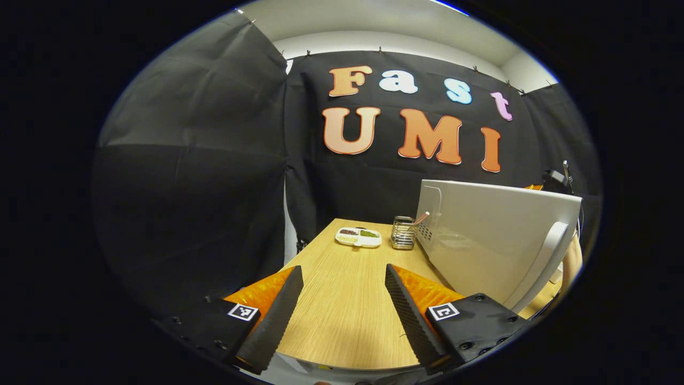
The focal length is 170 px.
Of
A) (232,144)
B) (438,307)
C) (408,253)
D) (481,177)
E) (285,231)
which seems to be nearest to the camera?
(438,307)

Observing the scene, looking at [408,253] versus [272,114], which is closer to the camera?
[408,253]

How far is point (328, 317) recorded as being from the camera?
19.1cm

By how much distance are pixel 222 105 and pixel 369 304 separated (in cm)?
86.5

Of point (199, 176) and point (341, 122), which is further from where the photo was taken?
point (341, 122)

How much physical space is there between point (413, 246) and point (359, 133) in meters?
0.70

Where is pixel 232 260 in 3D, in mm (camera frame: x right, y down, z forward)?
(-488, 331, 602)

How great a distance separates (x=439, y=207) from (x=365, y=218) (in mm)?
576

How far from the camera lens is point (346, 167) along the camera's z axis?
0.93 m

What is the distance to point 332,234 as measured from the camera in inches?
23.83

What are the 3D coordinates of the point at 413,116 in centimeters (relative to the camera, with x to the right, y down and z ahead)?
(39.1, -48.3, 77.7)

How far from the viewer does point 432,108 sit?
0.75 m

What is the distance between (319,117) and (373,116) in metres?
0.33

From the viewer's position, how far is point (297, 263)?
1.159 feet

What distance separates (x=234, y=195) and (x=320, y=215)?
1.951 feet

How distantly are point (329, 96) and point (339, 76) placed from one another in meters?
0.21

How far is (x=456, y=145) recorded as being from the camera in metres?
0.74

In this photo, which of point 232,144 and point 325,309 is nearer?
point 325,309

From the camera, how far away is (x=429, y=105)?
0.75 meters

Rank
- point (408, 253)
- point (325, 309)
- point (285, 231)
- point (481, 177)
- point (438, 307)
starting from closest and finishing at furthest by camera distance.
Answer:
1. point (438, 307)
2. point (325, 309)
3. point (408, 253)
4. point (481, 177)
5. point (285, 231)

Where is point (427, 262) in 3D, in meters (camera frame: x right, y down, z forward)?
(0.248, 0.218, 0.414)

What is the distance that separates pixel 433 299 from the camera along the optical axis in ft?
0.25

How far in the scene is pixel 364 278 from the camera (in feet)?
1.06
